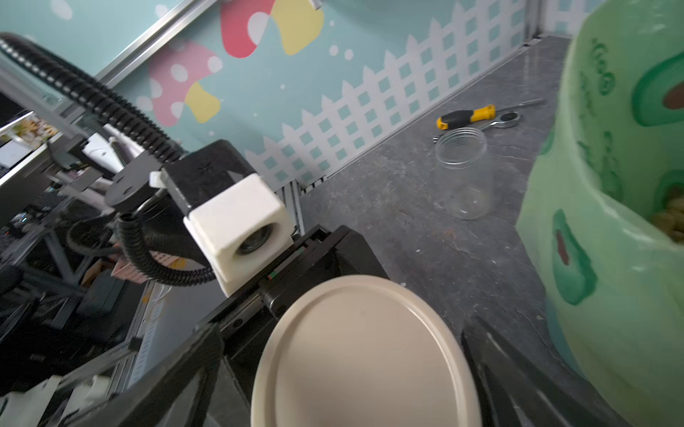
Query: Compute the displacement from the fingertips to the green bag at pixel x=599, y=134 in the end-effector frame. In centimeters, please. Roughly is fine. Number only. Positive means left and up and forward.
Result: [-18, 6, 11]
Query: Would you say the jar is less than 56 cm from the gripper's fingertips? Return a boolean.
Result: true
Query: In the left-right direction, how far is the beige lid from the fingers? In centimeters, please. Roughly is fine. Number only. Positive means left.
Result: -1
